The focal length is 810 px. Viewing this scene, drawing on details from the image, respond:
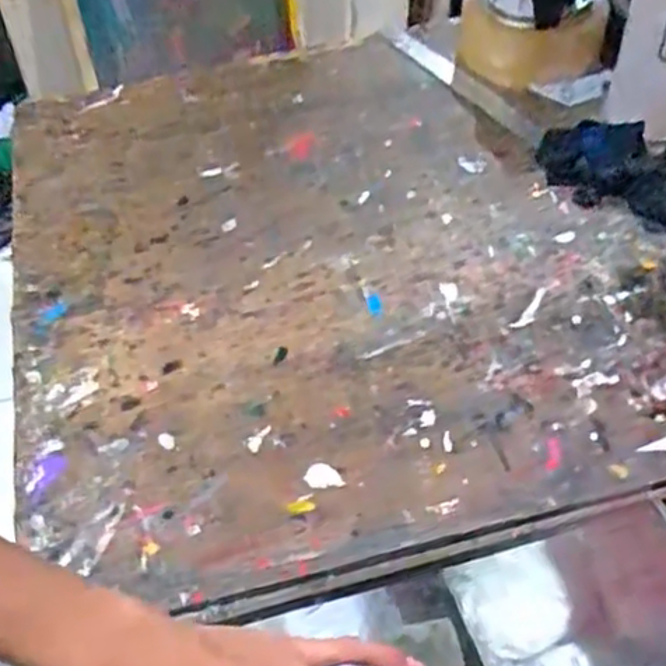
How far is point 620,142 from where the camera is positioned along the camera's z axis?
26.85 inches

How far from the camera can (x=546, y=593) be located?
3.390 ft

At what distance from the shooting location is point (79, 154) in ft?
2.574

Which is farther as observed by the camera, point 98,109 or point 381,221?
point 98,109

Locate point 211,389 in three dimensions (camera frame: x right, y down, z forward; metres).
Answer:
(-0.084, 0.040, 0.561)

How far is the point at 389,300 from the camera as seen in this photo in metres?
0.613

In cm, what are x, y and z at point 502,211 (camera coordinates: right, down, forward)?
(13.8, -9.8, 67.6)

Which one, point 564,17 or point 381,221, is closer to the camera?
point 381,221

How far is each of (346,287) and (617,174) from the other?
24.3 centimetres

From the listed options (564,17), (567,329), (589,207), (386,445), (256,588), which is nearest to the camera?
(256,588)

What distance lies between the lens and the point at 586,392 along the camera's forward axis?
0.548 meters

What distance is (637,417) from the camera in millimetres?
529

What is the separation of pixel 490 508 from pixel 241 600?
157 mm

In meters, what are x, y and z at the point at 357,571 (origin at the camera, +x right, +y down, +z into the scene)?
(0.014, 0.139, 0.469)

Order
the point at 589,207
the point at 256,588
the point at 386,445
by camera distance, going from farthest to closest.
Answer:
the point at 589,207
the point at 386,445
the point at 256,588

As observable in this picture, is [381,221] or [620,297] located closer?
[620,297]

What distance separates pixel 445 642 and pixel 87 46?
1231mm

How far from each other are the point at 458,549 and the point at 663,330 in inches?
8.95

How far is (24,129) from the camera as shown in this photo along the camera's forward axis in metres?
0.824

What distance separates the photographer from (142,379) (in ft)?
1.863

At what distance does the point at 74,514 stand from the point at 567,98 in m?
0.578

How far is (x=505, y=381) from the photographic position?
0.558 meters

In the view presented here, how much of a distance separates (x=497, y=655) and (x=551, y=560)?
138mm
